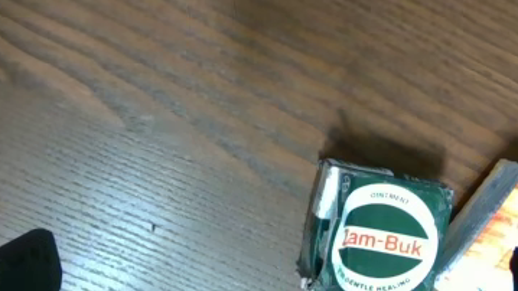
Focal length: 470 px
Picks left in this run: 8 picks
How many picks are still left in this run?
There are 8 picks left in this run.

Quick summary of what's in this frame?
A small green Zam-Buk ointment box sits on a brown wood-grain surface beside another partly visible orange and white item, with black gripper tips at the edges.

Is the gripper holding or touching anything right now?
Nothing visible in its grip

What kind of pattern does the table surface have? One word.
Woodgrain

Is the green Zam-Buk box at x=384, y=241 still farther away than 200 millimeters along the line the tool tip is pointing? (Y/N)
N

